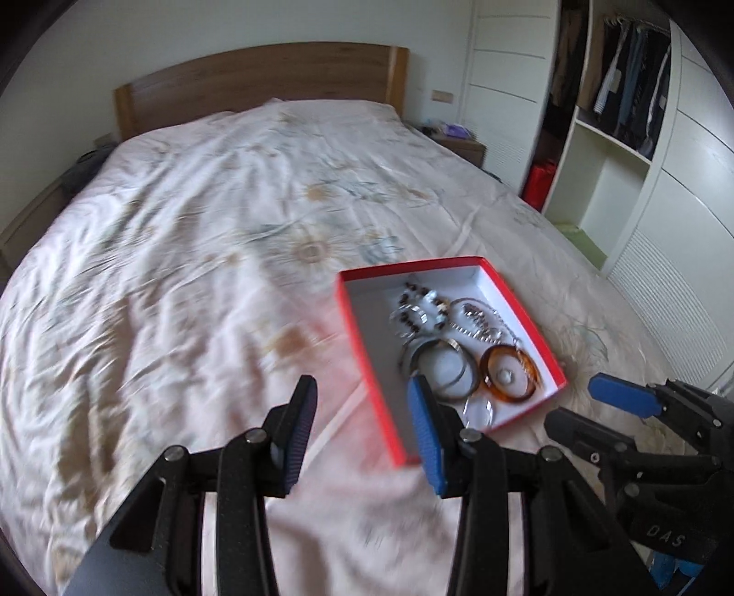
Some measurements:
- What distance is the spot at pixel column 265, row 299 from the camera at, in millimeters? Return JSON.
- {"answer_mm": 317}
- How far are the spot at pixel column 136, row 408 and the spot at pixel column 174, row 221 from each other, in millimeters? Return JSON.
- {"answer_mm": 345}
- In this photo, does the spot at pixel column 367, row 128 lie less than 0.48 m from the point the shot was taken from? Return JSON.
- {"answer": false}
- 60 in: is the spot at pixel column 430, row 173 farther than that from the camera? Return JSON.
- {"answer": false}
